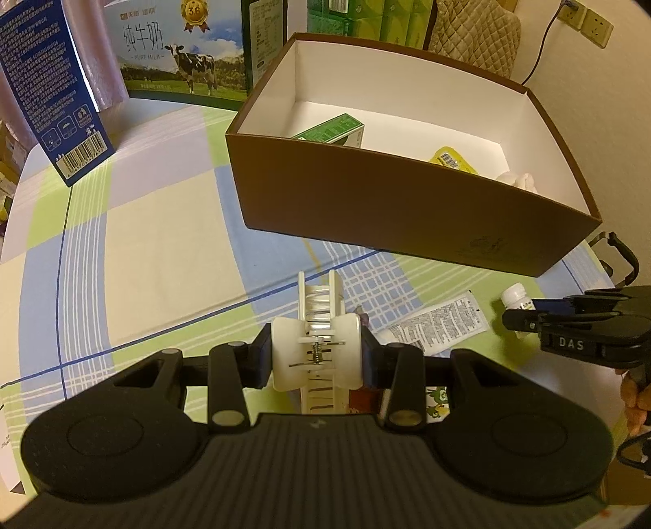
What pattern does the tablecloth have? It has a plaid pattern of blue, green, cream and pale purple checks and stripes.
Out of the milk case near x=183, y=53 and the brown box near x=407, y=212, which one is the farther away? Looks like the milk case.
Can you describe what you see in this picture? A black and white gripper is held over a plaid-covered table with an open brown box holding a few small items, a carton with a cow on it, a blue box, a small white bottle and a printed packet, while another black device is held at the right.
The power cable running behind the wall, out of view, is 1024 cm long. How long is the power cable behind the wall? 1024 cm
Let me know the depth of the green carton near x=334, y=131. Its depth is about 294 millimetres.
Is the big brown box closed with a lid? No, the brown box is open at the top.
